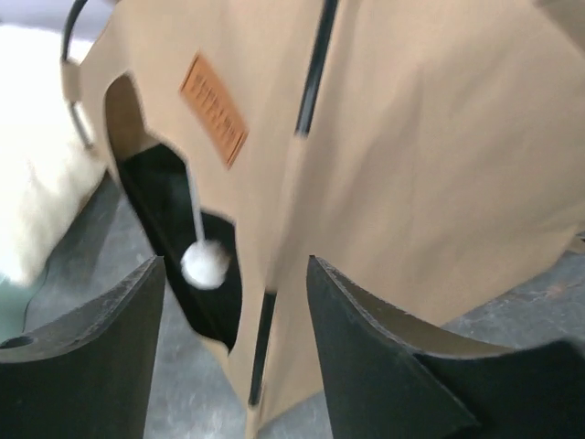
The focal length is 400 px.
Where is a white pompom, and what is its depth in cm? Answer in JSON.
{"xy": [207, 258], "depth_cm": 32.5}
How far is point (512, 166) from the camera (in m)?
0.245
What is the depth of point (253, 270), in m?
0.229
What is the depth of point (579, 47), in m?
0.203
